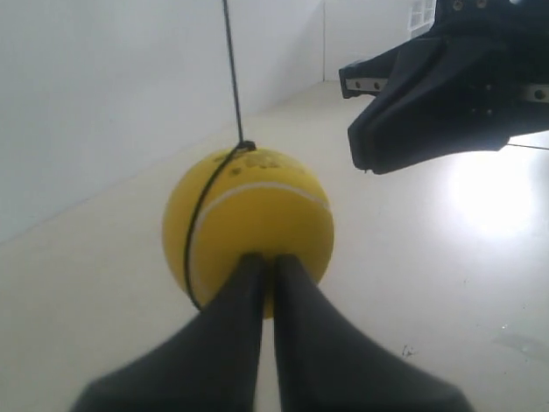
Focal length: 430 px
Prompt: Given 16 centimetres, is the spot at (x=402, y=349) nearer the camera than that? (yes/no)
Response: No

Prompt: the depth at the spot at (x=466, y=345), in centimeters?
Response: 35.2 centimetres

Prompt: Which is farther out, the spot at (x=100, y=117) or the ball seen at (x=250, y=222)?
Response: The spot at (x=100, y=117)

